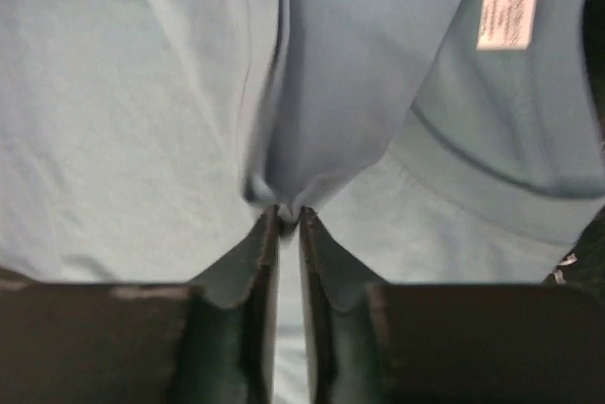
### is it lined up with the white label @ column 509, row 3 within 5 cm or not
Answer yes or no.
no

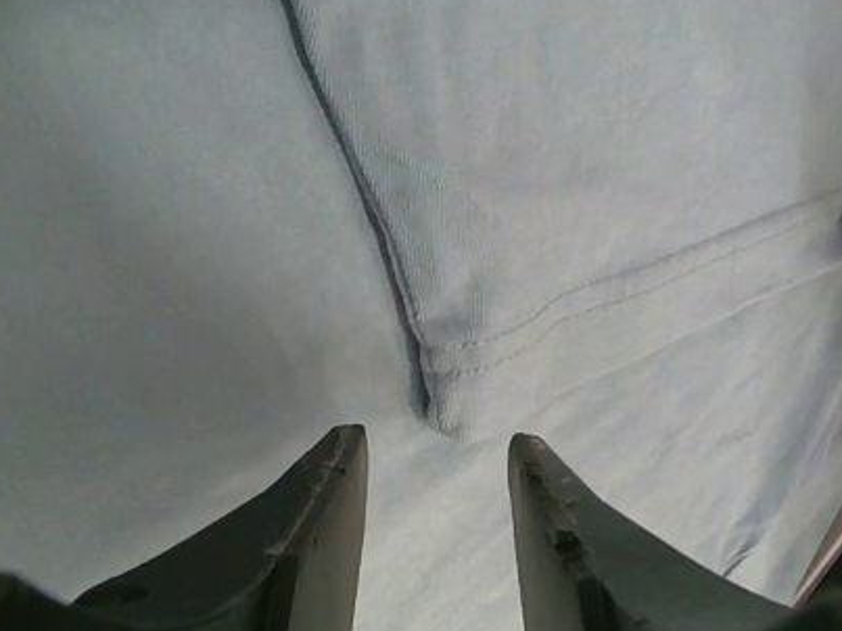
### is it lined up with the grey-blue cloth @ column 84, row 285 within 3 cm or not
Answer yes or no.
no

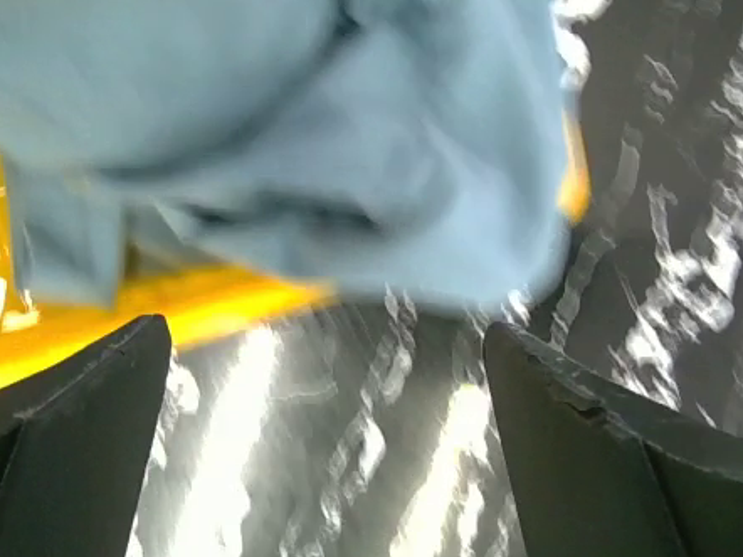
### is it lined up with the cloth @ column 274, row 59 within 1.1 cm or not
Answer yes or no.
no

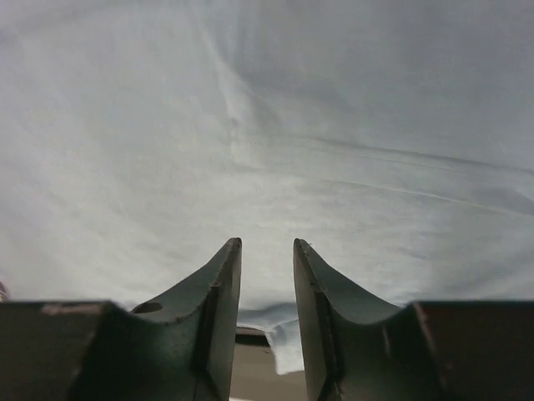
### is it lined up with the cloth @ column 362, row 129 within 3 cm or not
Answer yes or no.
no

